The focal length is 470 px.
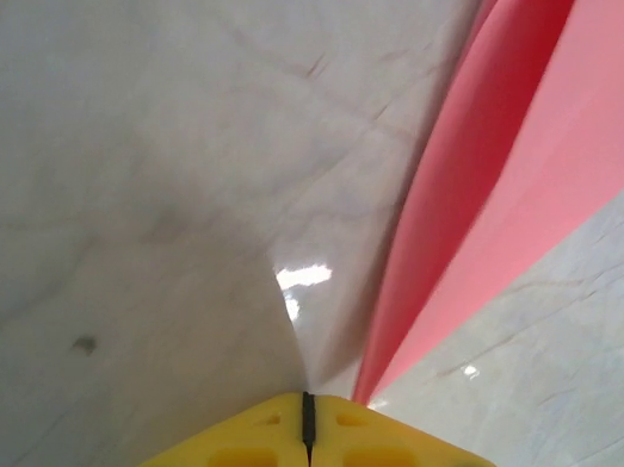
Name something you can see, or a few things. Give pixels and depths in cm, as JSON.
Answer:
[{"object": "paper plane", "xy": [527, 136], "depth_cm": 10.2}]

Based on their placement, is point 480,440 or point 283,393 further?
point 480,440

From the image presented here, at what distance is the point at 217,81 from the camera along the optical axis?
0.215ft

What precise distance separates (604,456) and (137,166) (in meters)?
0.205

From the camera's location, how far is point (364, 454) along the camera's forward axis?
70 mm

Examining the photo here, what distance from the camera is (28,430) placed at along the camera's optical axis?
0.222 ft

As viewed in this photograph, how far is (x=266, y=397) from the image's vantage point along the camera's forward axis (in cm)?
8.8

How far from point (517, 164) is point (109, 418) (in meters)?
0.094

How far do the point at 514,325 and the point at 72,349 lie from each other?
103 mm

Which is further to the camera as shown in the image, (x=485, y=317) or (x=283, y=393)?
(x=485, y=317)

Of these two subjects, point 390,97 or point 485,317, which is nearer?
point 390,97

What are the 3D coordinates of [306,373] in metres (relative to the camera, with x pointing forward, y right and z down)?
(0.091, -0.001, 0.027)

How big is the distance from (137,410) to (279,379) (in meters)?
0.026

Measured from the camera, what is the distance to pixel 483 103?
0.090 meters

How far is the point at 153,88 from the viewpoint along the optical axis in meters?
0.062

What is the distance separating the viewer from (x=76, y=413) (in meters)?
0.071

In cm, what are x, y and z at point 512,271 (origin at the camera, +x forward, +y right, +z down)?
(11.3, 4.8, 0.9)

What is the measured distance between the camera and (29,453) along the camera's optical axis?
0.226 ft
